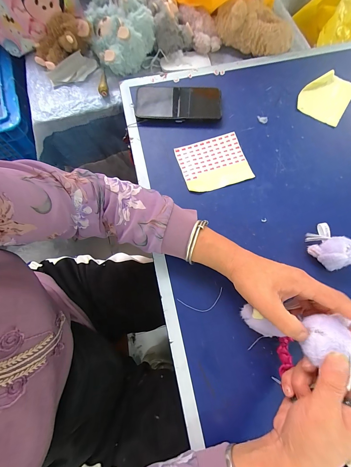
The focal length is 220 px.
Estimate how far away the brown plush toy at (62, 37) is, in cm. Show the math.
Opposite edges: (73, 14), (47, 69)
True span ≈ 12.8 cm
Span in pixels = √((73 − 47)² + (69 − 14)²) = 61 px
Distance = focal length × true span ÷ span in pixels = 220 × 12.8 ÷ 61 = 46.2 cm
